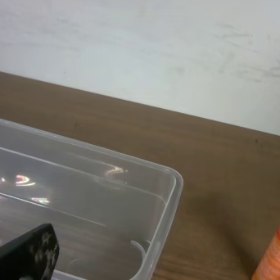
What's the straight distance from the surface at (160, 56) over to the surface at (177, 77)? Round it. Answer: The surface at (160, 56) and the surface at (177, 77) are 6 cm apart.
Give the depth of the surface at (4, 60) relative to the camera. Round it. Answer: The surface at (4, 60) has a depth from the camera of 69 cm.
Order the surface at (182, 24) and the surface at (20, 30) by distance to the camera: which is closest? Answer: Looking at the surface at (182, 24) and the surface at (20, 30), what sits nearer the lens is the surface at (182, 24).
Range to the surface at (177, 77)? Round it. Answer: The surface at (177, 77) sits 59 cm from the camera.
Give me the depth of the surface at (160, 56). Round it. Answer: Seen from the camera, the surface at (160, 56) lies at a depth of 58 cm.
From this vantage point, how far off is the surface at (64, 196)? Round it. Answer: The surface at (64, 196) is at a depth of 32 cm.
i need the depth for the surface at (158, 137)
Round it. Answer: The depth at the surface at (158, 137) is 51 cm.
